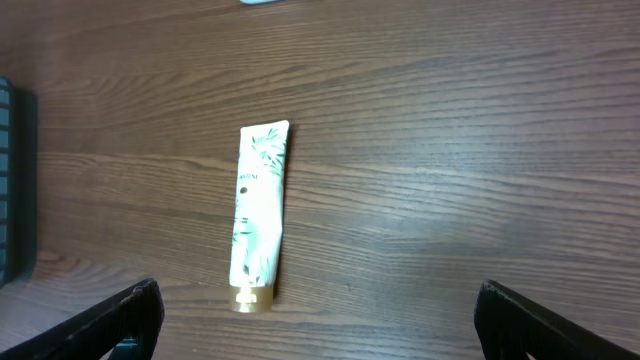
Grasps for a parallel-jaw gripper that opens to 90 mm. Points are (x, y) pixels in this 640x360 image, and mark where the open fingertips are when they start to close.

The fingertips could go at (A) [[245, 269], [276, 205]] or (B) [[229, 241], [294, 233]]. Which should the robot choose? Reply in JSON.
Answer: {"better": "B", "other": "too_narrow"}

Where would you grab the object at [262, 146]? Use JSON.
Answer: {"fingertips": [[231, 221], [297, 212]]}

